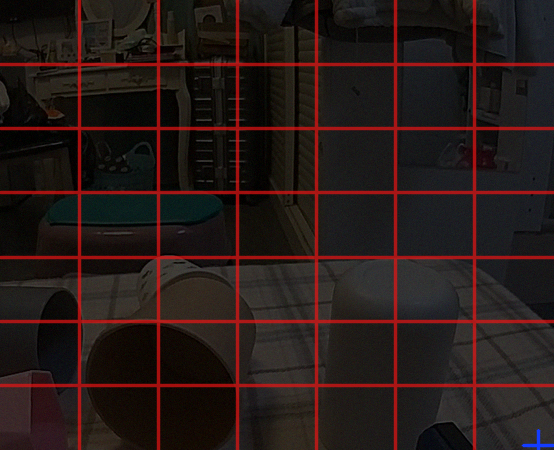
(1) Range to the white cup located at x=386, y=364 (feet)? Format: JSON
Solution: {"estimate_ft": 0.8}
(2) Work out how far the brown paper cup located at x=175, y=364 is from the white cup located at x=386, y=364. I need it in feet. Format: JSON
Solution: {"estimate_ft": 0.5}
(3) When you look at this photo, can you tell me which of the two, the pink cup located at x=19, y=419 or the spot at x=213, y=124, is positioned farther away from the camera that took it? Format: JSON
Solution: {"estimate": "spot at x=213, y=124"}
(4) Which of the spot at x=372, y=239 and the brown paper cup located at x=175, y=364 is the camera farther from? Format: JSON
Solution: {"estimate": "spot at x=372, y=239"}
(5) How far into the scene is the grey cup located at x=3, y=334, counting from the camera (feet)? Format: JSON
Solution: {"estimate_ft": 0.9}
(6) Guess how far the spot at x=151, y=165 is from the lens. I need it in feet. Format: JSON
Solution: {"estimate_ft": 6.7}
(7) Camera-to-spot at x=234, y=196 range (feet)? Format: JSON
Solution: {"estimate_ft": 8.2}
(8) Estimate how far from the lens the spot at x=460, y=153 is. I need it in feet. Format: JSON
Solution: {"estimate_ft": 4.8}
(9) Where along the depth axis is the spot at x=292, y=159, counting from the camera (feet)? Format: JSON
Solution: {"estimate_ft": 6.8}
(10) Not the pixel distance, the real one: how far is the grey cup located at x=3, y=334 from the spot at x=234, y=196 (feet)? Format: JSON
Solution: {"estimate_ft": 7.3}
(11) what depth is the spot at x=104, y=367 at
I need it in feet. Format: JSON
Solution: {"estimate_ft": 0.9}
